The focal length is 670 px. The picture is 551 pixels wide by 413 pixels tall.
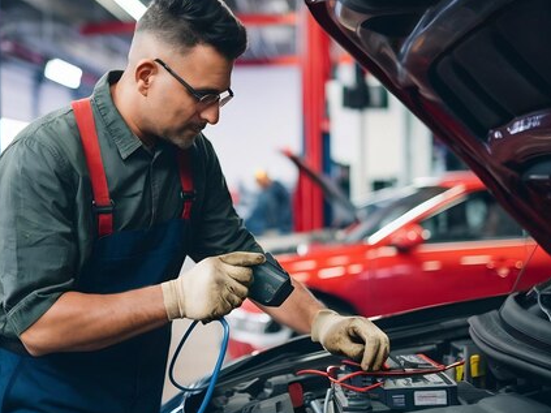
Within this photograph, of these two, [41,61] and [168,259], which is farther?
[41,61]

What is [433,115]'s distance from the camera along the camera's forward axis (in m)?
1.85

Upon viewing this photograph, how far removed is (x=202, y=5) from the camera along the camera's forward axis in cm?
154

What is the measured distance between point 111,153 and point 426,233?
2943mm

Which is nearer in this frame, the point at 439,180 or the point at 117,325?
the point at 117,325

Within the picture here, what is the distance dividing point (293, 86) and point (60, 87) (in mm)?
5928

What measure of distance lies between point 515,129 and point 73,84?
42.7ft

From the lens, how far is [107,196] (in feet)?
4.84

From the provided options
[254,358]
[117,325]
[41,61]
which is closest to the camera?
[117,325]

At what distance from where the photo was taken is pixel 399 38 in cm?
159

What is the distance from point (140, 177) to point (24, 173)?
290 millimetres

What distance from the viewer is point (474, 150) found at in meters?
1.89

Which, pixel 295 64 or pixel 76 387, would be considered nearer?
pixel 76 387

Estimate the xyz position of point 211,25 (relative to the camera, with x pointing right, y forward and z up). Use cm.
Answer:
(-15, 153, 41)

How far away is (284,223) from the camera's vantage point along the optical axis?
1277 cm

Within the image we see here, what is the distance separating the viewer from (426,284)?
158 inches

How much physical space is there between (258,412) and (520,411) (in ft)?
1.93

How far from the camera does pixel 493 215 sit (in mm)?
4257

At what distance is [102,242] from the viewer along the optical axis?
1.50m

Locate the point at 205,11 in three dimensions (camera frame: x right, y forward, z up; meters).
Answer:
(-0.16, 1.54, 0.45)

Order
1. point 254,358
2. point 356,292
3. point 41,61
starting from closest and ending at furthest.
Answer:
1. point 254,358
2. point 356,292
3. point 41,61

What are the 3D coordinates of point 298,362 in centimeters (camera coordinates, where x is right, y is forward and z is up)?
(7, 198, -46)

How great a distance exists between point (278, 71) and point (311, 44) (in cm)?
956
